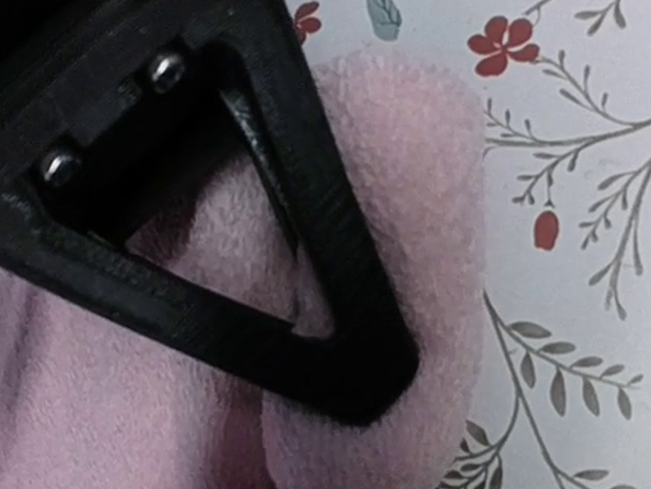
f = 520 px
**What depth would a depth sensor at the camera report for the point at (x=340, y=166)? Answer in a sentence.**
The point at (x=340, y=166) appears at a camera distance of 3.2 inches.

**how far away is the point at (x=367, y=208) from the camera in this shot
Answer in a sentence.**
The z-distance from the camera to the point at (x=367, y=208) is 3.8 inches.

**dist the point at (x=340, y=166) to the point at (x=320, y=372)? Answer in a sentence.**
Measured point to point, the point at (x=340, y=166) and the point at (x=320, y=372) are 1.3 inches apart.

**Say how far the point at (x=175, y=237) is from the point at (x=489, y=205). Answer in a sentence.**
In the real scene, the point at (x=175, y=237) and the point at (x=489, y=205) are separated by 2.7 inches, point to point.

**Distance of the point at (x=607, y=257) from camera < 5 inches?**
yep

**From this vantage point, how far off is the point at (x=501, y=477)? Answer in a sentence.**
In this image, the depth of the point at (x=501, y=477) is roughly 3.7 inches.

